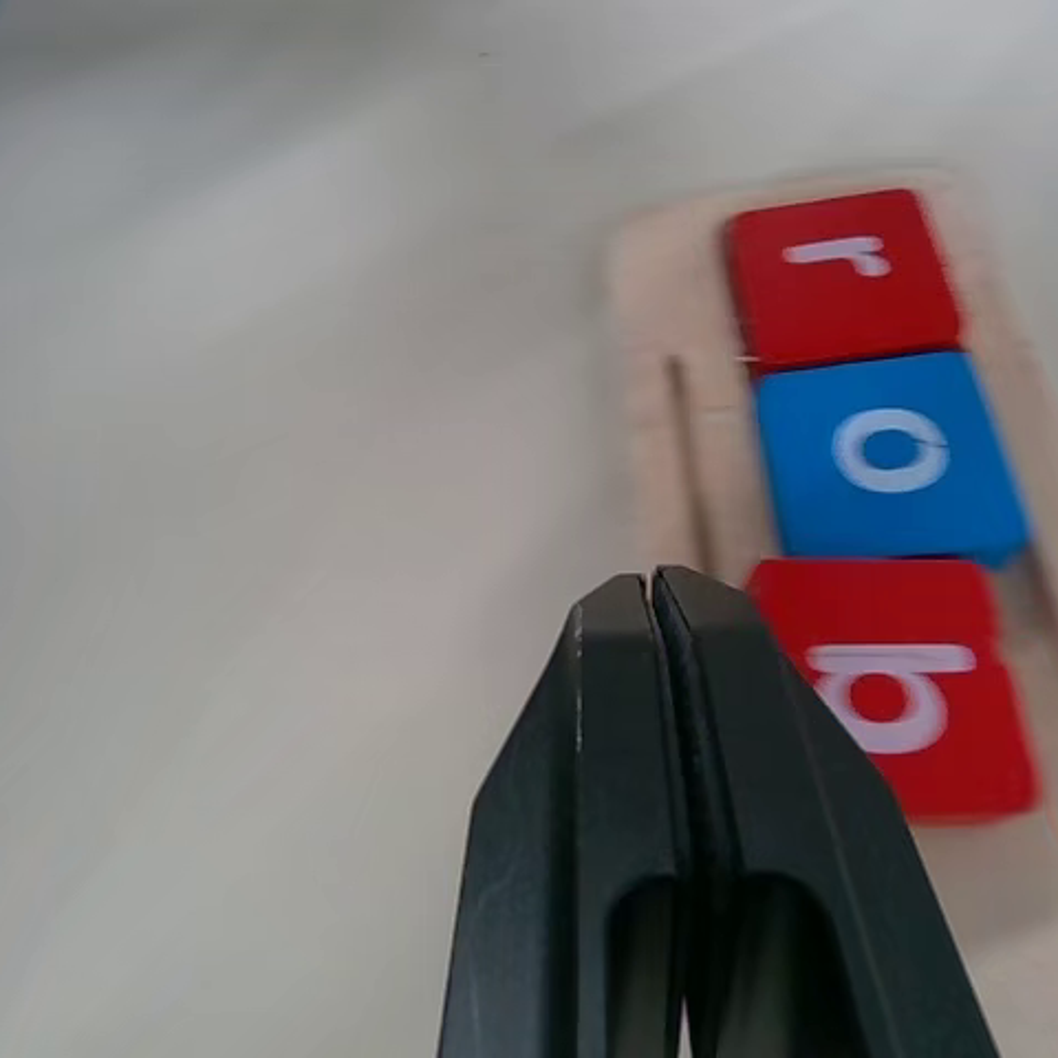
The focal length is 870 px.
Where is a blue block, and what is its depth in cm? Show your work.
Pixel: (887, 461)
Opposite edges: (772, 486), (1003, 453)
Span in the image = √((1003 - 772)² + (486 - 453)²) = 233 px
True span ≈ 3.2 cm
Distance from the camera = focal length · true span / span in the image = 870 · 3.2 / 233 = 11.9 cm
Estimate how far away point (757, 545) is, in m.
0.127
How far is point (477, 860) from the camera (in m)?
0.062
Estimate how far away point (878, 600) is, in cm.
10.8
